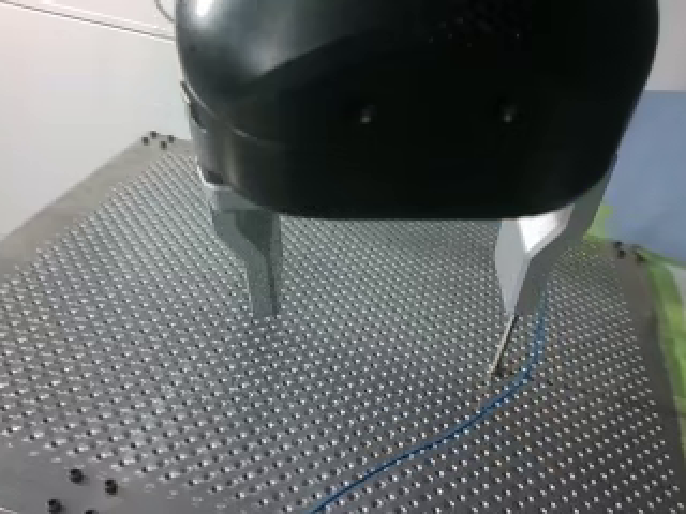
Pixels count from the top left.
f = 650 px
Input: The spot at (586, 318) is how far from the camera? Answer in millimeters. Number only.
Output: 835
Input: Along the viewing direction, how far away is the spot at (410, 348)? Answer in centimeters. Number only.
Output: 72.3
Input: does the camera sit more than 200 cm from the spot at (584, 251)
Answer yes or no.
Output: no
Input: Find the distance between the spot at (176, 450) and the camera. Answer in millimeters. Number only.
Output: 552
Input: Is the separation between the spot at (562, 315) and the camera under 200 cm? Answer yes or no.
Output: yes
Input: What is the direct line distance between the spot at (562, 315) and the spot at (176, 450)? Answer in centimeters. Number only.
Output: 51.3
